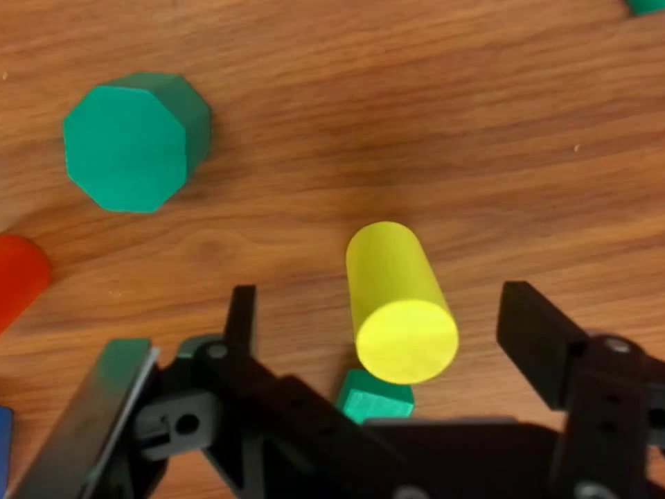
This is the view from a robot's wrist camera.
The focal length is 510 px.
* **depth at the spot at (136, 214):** 201 mm
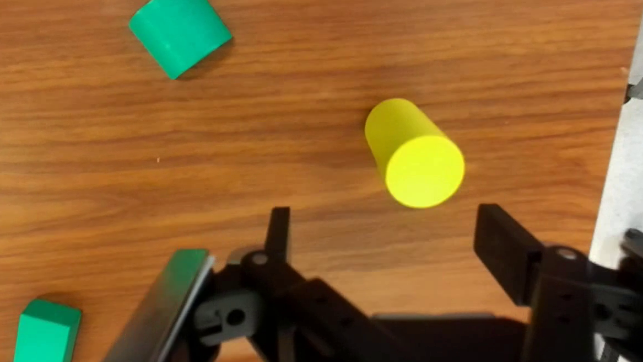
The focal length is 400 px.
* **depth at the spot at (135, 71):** 195 mm
